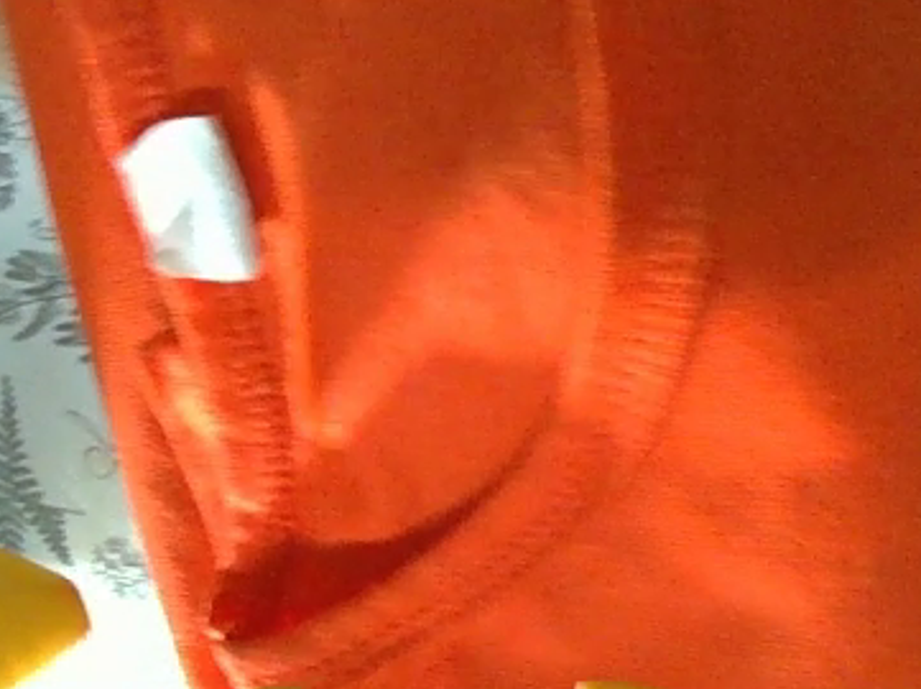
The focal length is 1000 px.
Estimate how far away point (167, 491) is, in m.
0.187
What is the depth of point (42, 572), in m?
0.222
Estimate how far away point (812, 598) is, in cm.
15.2
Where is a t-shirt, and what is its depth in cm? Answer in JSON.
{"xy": [488, 88], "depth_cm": 13.8}
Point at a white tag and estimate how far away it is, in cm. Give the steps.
Location: (182, 177)
Edges: (160, 123), (220, 283)
Span in pixels = sqrt((220 - 160)^2 + (283 - 123)^2) = 171 px
Actual span: about 2.6 cm
Depth = focal length * actual span / span in pixels = 1000 * 2.6 / 171 = 15.2 cm
